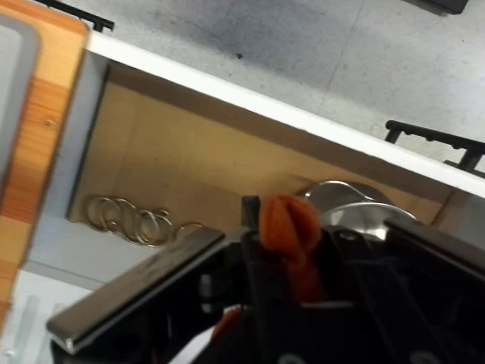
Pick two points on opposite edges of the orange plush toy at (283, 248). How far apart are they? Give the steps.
True size ≈ 1.7 cm
Edges: (264, 249), (316, 247)
Apparent size = √((316 − 264)² + (249 − 247)²) = 52 px
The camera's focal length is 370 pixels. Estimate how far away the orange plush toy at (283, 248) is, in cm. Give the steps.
Distance from the camera = focal length × true size / apparent size = 370 × 1.7 / 52 = 12.1 cm
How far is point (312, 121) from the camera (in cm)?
23.2
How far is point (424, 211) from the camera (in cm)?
33.2
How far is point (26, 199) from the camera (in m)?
0.230
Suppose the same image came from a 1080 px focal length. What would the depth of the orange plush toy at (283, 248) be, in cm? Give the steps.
Distance from the camera = focal length × true size / apparent size = 1080 × 1.7 / 52 = 35.3 cm
